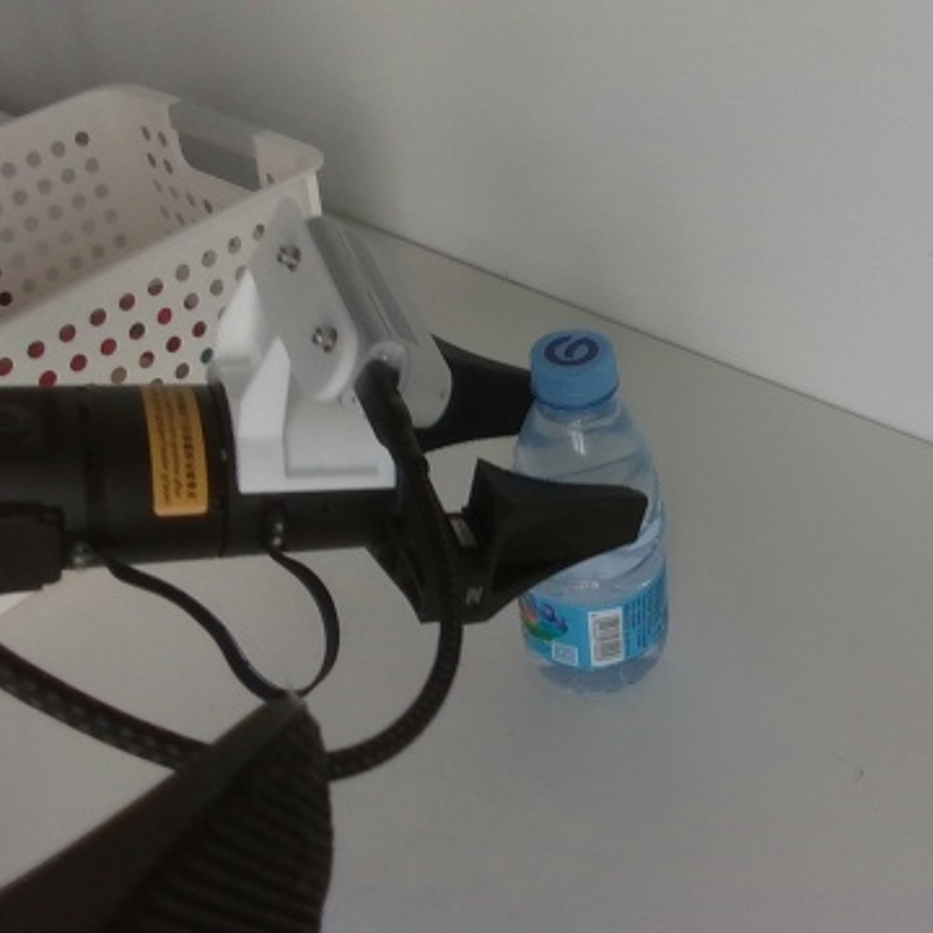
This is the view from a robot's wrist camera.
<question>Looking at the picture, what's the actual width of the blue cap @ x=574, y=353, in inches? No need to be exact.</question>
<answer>About 1 inch.</answer>
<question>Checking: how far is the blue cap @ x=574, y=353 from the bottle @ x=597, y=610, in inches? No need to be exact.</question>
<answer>Somewhere around 4 inches.</answer>
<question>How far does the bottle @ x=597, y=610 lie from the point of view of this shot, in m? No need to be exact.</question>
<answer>Its depth is about 0.47 meters.</answer>
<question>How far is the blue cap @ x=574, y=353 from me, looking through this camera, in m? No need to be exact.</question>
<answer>I'd say 0.42 meters.</answer>
